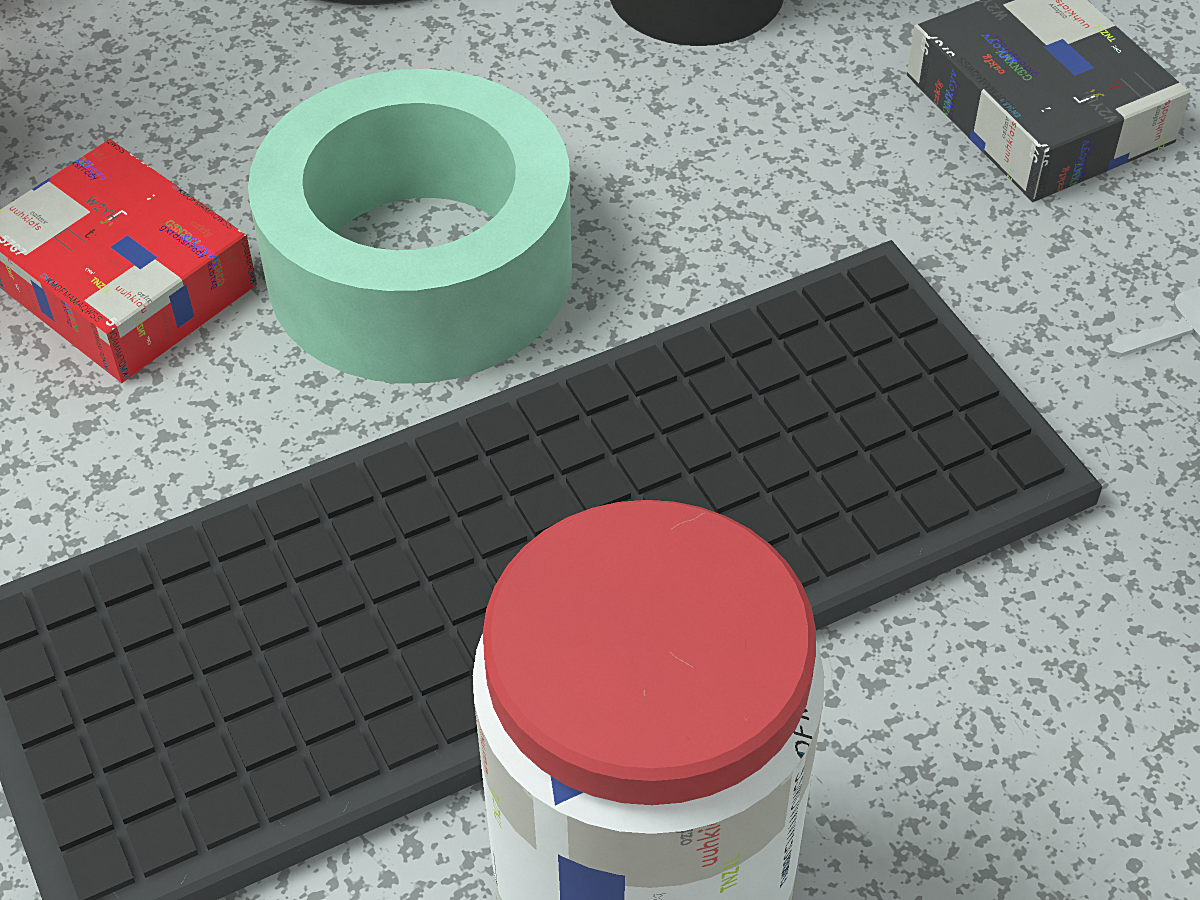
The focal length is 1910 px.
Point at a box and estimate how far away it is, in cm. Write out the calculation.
Pixel: (1046, 89)
Edges: (979, 148), (1108, 20)
Apparent size = sqrt((1108 - 979)**2 + (148 - 20)**2) = 182 px
Physical size ~ 7.6 cm
Distance from the camera = focal length * physical size / apparent size = 1910 * 7.6 / 182 = 79.8 cm
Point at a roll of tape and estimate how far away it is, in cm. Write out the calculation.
Pixel: (404, 158)
Edges: (256, 232), (570, 220)
Apparent size = sqrt((570 - 256)**2 + (232 - 220)**2) = 314 px
Physical size ~ 11.0 cm
Distance from the camera = focal length * physical size / apparent size = 1910 * 11.0 / 314 = 66.9 cm
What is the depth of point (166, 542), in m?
0.62
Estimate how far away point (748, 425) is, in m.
0.65
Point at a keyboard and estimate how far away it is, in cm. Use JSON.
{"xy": [387, 555], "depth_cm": 61.5}
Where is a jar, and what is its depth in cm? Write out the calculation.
Pixel: (647, 710)
Edges: (474, 700), (823, 700)
Apparent size = 823 - 474 = 349 px
Physical size ~ 8.2 cm
Distance from the camera = focal length * physical size / apparent size = 1910 * 8.2 / 349 = 44.9 cm
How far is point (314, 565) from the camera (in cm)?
61.3
